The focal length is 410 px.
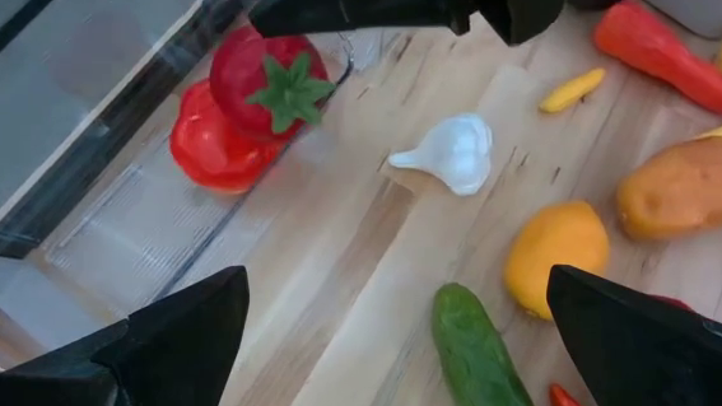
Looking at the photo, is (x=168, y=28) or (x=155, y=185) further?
(x=168, y=28)

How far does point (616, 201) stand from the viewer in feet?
0.971

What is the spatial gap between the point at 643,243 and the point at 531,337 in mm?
114

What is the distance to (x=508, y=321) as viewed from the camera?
28.6 cm

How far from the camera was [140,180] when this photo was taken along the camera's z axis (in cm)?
32.2

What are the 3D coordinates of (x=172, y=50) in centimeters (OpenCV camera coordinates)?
(-15.8, -12.8, 34.7)

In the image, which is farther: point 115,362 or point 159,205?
point 159,205

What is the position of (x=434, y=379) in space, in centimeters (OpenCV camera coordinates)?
(5.0, 11.9, 27.3)

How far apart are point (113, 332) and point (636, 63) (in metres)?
0.406

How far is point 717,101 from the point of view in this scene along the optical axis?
32.8cm

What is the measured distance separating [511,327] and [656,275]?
0.380 feet

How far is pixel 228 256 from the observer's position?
0.991 feet

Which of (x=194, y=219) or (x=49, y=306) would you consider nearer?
(x=49, y=306)

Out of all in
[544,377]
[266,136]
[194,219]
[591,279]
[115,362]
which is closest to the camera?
[115,362]

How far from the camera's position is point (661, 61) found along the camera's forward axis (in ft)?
1.087

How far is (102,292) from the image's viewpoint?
291 millimetres

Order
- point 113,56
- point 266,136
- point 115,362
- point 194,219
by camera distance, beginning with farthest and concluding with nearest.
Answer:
point 113,56 → point 194,219 → point 266,136 → point 115,362

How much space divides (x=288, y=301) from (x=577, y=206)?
20.6cm

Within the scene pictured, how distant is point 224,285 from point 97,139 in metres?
0.296

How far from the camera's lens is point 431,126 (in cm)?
33.9

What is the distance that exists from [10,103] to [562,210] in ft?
1.376

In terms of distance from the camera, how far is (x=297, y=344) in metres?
0.281

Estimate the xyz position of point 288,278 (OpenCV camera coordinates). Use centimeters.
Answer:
(-5.2, 5.4, 29.7)
